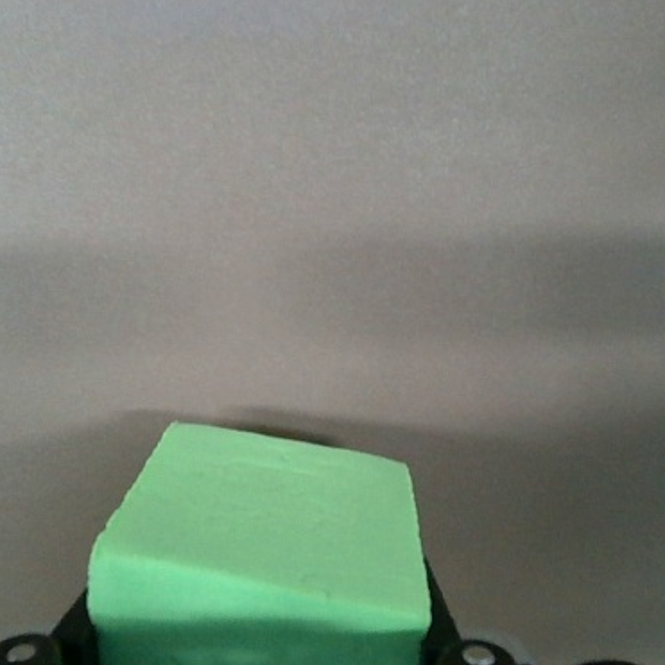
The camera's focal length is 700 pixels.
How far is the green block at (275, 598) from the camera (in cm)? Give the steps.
Physical span ≈ 5.7 cm
Endpoints: (88, 595), (428, 601)
Span in pixels = sqrt((428 - 88)^2 + (601 - 595)^2) = 340 px
Depth = focal length * physical span / span in pixels = 700 * 5.7 / 340 = 11.7 cm
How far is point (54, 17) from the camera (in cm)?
17.1
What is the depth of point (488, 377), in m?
0.201
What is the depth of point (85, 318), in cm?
18.6
